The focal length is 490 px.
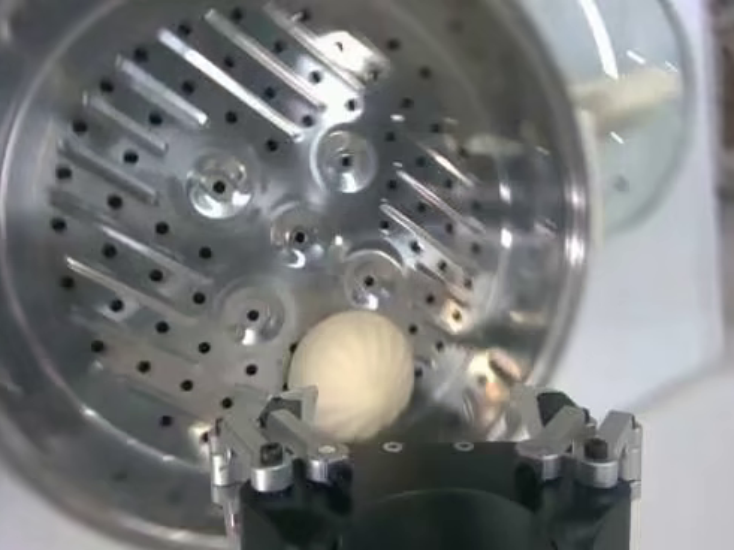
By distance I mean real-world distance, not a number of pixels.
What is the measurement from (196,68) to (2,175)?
4.00 inches

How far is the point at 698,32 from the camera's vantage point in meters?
0.558

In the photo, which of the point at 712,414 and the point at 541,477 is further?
the point at 712,414

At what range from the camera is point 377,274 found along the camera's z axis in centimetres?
30.3

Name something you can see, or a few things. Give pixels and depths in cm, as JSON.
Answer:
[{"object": "tray", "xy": [213, 195], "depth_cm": 26.7}, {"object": "baozi", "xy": [349, 378], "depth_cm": 27.2}]

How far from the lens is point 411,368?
11.56 inches

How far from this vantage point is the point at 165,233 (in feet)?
0.862

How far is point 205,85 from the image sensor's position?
25.8 centimetres

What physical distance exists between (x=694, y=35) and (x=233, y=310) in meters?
0.613

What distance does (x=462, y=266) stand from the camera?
318 millimetres

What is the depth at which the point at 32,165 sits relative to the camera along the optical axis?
23.6 cm

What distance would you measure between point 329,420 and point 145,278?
0.124m

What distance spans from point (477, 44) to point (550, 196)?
9.3 cm

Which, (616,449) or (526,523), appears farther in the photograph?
(616,449)

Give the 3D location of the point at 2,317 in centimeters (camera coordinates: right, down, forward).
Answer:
(-16.7, 2.0, 23.3)

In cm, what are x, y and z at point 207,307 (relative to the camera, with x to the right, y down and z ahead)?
(-8.8, 1.8, 27.5)

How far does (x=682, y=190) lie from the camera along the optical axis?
0.589 meters

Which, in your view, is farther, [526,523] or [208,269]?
[208,269]
